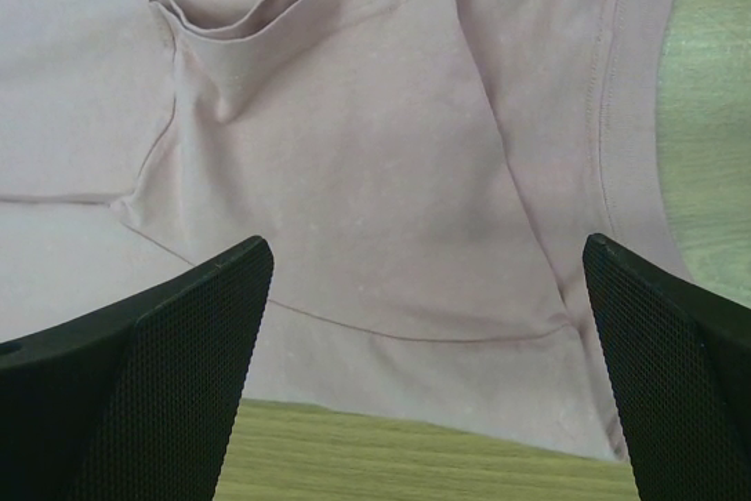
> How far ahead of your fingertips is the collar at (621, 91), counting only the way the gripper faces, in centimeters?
9.1
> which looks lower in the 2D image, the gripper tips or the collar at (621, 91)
the gripper tips
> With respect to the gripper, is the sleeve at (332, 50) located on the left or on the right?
left
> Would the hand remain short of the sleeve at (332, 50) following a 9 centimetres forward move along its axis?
yes
